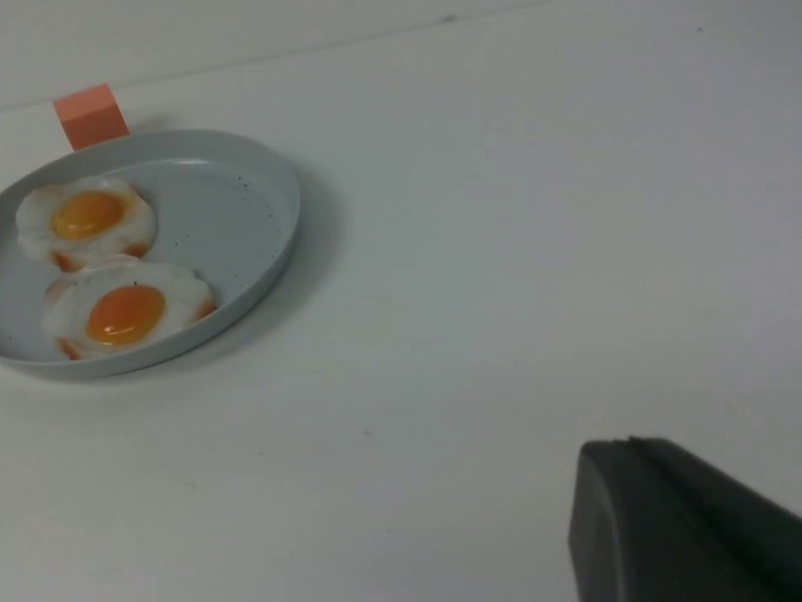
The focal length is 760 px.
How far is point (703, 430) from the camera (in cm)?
27.5
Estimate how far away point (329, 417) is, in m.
0.305
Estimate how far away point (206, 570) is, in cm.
26.6
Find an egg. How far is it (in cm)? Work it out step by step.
Position in the image: (86, 218)
Edge pixels: (18, 237), (152, 209)
Apparent size = sqrt((152 - 18)**2 + (237 - 209)**2) = 137 px
Physical size ~ 7.3 cm
Distance = focal length * physical size / apparent size = 760 * 7.3 / 137 = 40.5 cm
